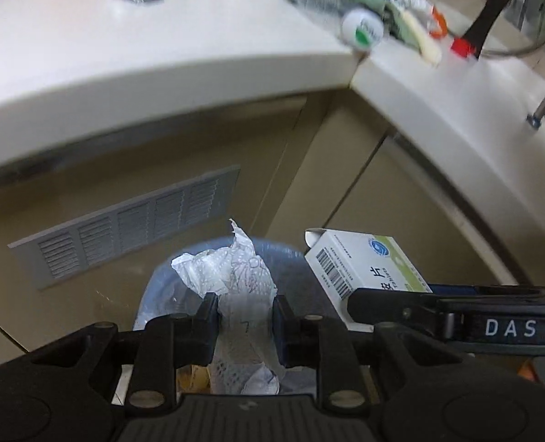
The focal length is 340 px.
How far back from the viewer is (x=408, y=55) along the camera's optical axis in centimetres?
32.8

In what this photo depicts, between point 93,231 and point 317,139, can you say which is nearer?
point 93,231

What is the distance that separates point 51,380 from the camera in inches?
2.23

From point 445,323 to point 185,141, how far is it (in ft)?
0.721

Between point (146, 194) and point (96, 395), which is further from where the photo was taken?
point (146, 194)

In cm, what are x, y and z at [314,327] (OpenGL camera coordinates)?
(1.4, -3.4, -10.4)

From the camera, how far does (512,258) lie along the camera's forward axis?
0.240 metres

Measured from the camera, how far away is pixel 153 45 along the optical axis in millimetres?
178

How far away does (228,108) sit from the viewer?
258 mm

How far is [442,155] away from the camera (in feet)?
0.832

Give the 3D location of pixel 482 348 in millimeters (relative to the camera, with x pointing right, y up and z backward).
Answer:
(93, -56, -122)

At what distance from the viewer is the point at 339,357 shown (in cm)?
8.0

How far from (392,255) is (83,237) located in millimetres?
249

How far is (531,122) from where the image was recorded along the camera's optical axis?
397mm

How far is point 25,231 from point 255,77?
0.205m

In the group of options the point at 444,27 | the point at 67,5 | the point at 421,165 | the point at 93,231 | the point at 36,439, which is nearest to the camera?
the point at 36,439

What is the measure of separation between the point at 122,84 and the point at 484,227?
0.972ft

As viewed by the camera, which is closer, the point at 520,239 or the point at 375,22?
the point at 520,239

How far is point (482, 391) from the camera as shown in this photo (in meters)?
0.057

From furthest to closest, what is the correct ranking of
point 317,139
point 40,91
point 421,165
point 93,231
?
1. point 317,139
2. point 421,165
3. point 93,231
4. point 40,91

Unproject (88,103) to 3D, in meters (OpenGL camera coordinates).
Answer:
(-0.095, 0.062, -0.152)

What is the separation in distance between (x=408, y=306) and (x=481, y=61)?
653 millimetres

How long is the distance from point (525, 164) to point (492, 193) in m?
0.090
